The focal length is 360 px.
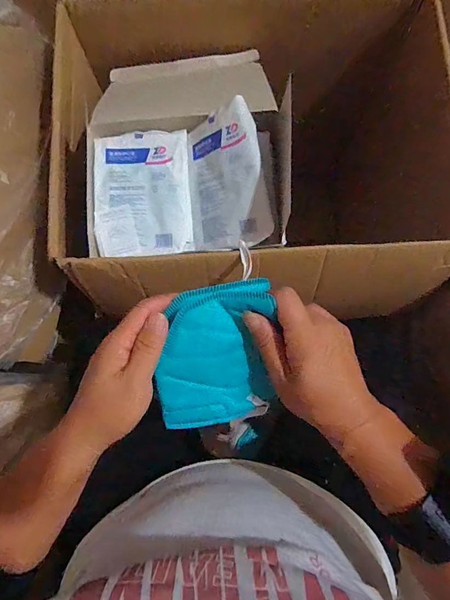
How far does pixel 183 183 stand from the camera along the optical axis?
0.51m

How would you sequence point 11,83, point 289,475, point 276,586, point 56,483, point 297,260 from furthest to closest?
point 11,83, point 297,260, point 289,475, point 56,483, point 276,586

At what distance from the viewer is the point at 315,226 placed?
0.75m

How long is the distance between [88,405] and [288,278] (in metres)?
0.32

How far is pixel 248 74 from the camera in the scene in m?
0.63

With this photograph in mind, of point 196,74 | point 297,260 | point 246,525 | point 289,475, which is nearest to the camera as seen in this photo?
point 246,525

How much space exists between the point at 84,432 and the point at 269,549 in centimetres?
15.5

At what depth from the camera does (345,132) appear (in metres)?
0.68

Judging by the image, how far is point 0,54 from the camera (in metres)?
0.53

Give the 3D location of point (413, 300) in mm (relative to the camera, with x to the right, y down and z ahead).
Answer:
(298, 1, 572)

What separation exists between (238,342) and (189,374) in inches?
1.85

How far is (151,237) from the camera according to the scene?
1.667 feet

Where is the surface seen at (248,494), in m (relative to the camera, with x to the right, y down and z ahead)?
(0.022, 0.181, 0.338)

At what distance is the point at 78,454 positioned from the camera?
257 mm

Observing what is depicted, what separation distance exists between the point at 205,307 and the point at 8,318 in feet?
1.28

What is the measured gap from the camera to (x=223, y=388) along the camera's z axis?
0.30 m

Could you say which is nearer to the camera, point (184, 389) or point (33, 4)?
point (184, 389)

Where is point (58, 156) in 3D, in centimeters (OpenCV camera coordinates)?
(-22.6, -19.4, 49.1)

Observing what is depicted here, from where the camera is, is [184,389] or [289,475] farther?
[289,475]

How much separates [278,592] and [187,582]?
0.06 m

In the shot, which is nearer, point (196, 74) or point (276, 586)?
point (276, 586)

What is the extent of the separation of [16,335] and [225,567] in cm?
44.4

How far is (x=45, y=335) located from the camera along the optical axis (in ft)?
1.90
